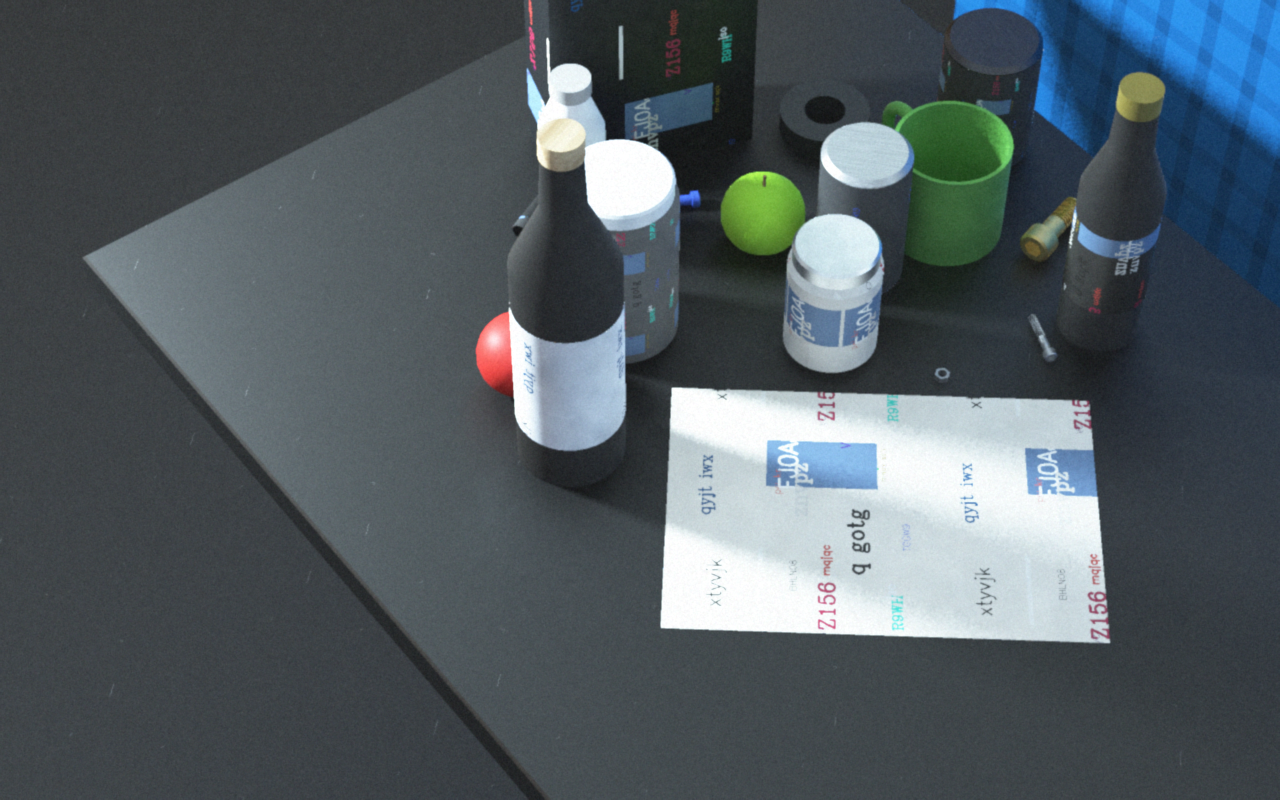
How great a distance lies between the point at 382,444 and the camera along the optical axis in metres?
1.870

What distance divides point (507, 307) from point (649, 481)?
19.4 centimetres

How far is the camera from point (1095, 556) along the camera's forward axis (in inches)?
71.05

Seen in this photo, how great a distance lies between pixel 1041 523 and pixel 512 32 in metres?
1.760

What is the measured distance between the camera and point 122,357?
10.081 feet

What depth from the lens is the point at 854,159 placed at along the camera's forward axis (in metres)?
1.880

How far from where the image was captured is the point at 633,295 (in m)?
1.857

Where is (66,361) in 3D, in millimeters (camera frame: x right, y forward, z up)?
(-662, 3069, 44)

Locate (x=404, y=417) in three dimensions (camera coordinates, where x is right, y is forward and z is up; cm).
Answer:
(-16.7, 188.6, -1.2)

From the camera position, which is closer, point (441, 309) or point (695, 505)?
point (695, 505)

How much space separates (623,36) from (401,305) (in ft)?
0.838

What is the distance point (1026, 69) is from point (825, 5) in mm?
256

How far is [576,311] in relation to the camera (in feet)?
5.605

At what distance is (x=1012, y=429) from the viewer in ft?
6.159

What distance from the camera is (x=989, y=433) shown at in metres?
1.875

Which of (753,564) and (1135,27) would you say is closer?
(753,564)

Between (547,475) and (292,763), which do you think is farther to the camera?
(292,763)
